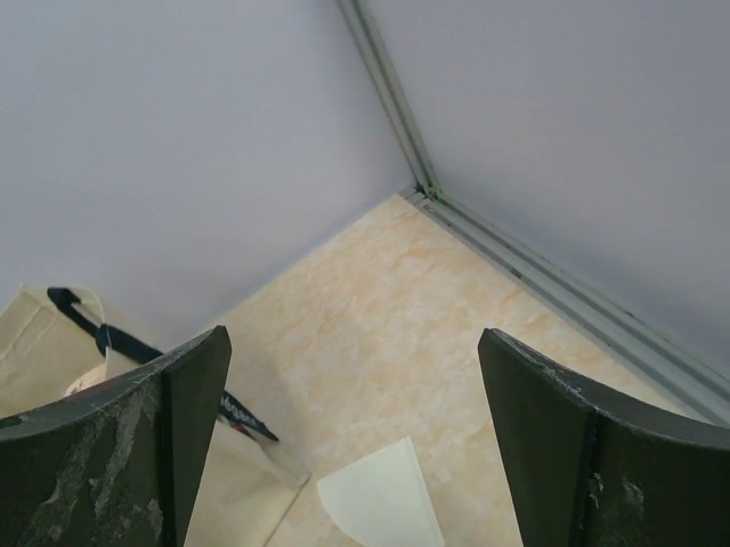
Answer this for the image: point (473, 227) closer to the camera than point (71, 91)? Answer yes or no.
No
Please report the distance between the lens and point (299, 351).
Approx. 645 mm
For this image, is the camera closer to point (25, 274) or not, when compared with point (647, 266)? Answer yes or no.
No
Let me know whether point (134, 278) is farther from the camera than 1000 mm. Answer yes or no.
No
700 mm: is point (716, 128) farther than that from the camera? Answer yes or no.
No
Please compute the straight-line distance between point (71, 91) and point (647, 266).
Approx. 692 mm
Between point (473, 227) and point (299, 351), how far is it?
Approx. 323 mm
